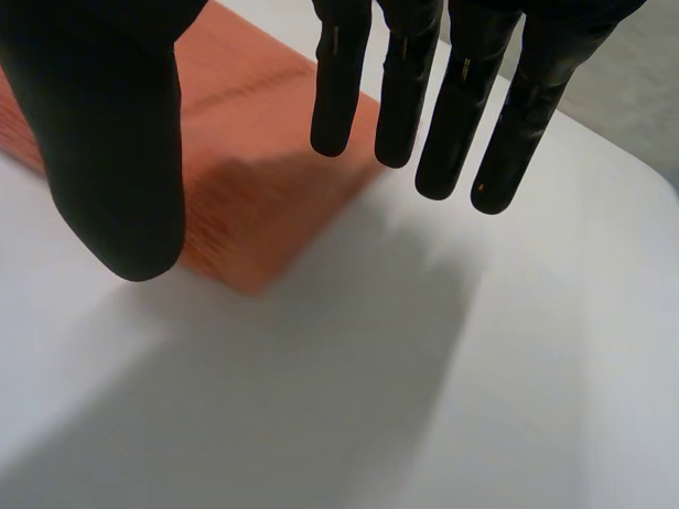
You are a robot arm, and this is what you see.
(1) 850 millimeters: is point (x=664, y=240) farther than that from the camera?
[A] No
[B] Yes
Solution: A
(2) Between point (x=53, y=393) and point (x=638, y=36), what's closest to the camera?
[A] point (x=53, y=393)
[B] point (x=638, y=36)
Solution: A
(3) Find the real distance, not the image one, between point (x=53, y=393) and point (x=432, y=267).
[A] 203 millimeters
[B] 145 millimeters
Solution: B
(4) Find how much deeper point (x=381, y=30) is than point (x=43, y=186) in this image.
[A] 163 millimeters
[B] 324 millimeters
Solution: B
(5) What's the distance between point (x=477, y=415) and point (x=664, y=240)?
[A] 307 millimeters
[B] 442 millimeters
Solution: A
